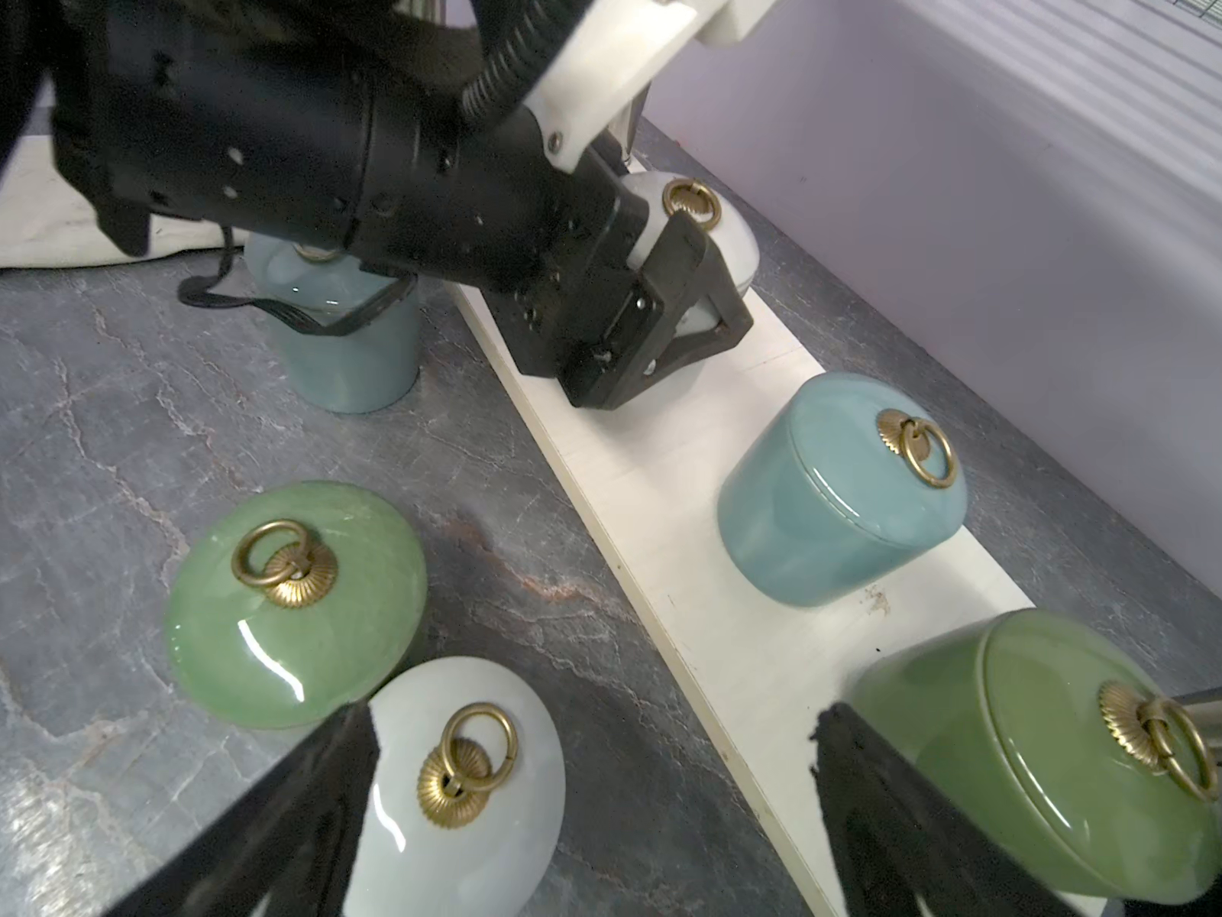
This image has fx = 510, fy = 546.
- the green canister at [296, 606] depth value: 164 millimetres
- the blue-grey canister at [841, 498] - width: 97 millimetres
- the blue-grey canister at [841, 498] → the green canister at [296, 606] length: 188 millimetres
